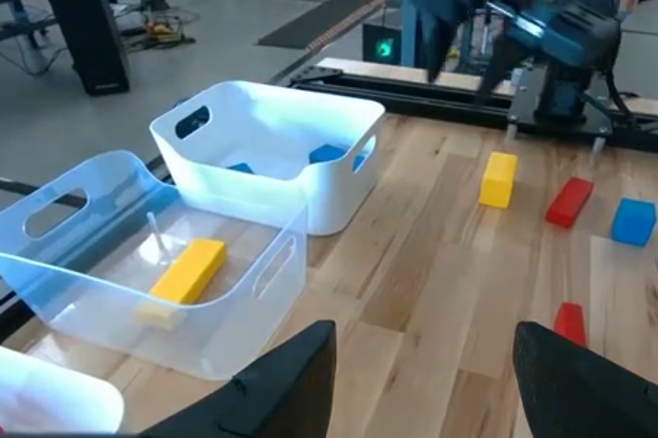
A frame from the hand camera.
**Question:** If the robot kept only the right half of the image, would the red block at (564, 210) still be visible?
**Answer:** yes

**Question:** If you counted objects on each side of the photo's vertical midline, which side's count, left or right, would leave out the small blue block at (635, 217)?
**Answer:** left

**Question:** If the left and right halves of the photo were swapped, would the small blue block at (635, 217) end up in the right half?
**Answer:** no

